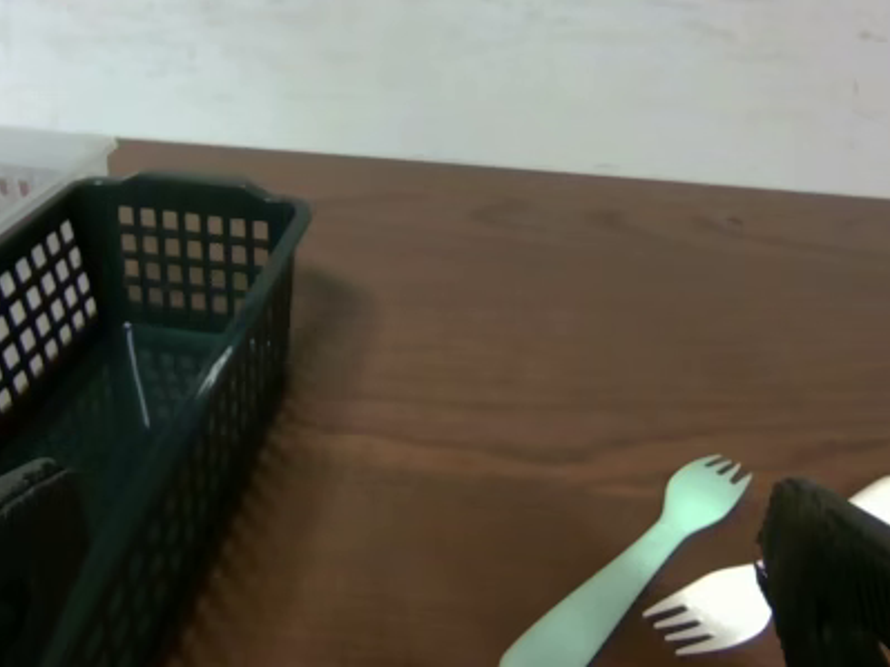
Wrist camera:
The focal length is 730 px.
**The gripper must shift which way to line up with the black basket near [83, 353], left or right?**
I'm going with left.

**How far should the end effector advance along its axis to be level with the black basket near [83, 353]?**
246 millimeters.

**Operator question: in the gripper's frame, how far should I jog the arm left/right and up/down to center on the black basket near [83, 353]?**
Shift 174 millimeters to the left and 126 millimeters down.

